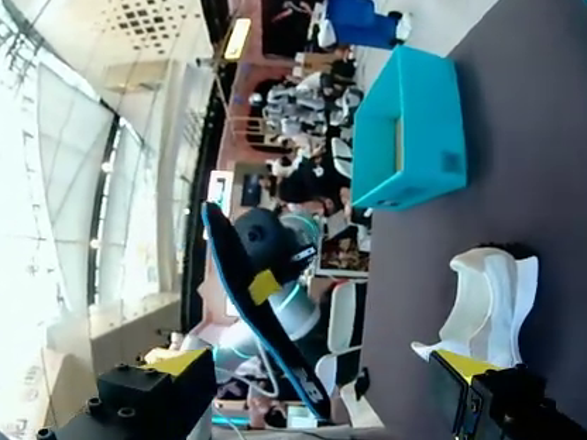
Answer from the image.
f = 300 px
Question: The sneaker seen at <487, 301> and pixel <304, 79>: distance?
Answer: 5.00 m

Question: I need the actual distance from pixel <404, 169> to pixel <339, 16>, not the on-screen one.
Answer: 2.87 m

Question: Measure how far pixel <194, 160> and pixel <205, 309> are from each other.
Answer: 3.96 m

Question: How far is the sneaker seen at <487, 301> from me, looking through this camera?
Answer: 0.30 m

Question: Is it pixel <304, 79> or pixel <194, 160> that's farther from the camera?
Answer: pixel <194, 160>

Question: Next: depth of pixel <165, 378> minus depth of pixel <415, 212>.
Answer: -0.64 m

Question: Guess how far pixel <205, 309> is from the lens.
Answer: 7.42 m

